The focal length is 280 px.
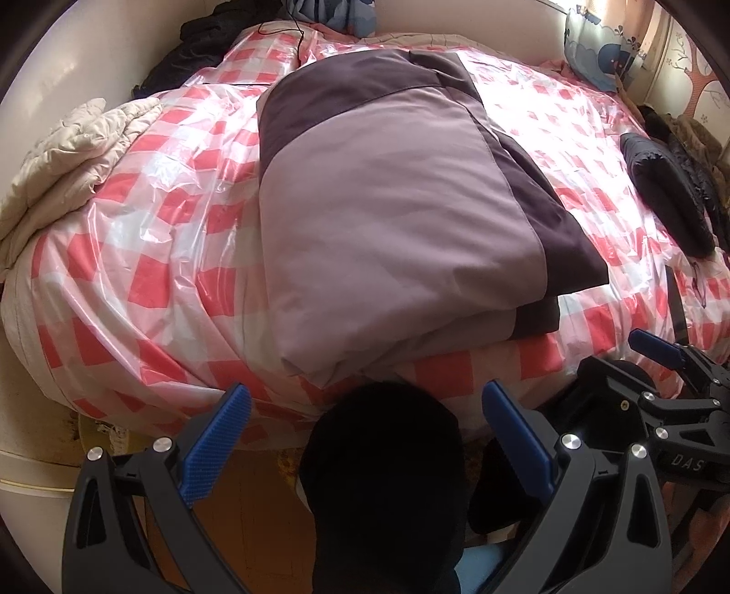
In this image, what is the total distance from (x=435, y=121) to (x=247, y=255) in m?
0.226

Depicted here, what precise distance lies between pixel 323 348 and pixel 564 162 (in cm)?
60.6

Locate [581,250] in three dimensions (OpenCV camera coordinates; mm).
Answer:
(153, -39, 152)

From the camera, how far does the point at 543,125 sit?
1.637ft

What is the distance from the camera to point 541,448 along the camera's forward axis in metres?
0.065

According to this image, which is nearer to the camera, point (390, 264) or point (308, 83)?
point (390, 264)

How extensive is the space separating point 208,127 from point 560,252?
54.6 centimetres

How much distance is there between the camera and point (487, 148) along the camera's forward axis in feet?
0.559

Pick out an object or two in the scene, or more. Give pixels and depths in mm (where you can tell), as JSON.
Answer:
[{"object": "dark trouser leg", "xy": [387, 479]}, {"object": "bed", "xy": [150, 273], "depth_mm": 237}]

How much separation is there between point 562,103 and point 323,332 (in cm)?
103.7

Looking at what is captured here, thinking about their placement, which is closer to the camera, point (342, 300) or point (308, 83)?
point (342, 300)

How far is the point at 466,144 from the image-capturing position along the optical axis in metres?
0.170

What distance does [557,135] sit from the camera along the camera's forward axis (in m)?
0.480

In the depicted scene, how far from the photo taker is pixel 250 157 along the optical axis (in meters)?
0.391

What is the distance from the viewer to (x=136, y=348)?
20.7cm

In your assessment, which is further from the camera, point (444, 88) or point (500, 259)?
point (444, 88)

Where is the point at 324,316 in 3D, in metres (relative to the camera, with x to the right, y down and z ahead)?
(-0.024, 0.007, 0.166)

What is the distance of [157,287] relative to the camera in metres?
0.237
